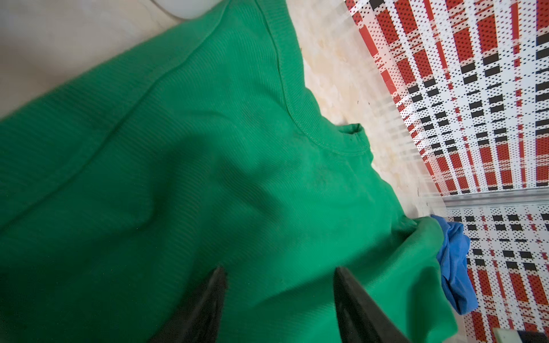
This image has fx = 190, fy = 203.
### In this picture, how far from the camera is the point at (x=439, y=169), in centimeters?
66.7 centimeters

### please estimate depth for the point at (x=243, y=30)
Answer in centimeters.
12.8 centimeters

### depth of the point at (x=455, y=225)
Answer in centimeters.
46.1 centimeters

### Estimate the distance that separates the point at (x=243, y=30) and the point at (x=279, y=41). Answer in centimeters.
3.2 centimeters

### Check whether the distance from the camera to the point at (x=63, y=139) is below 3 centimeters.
Nope

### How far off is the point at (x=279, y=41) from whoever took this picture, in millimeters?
149 millimeters

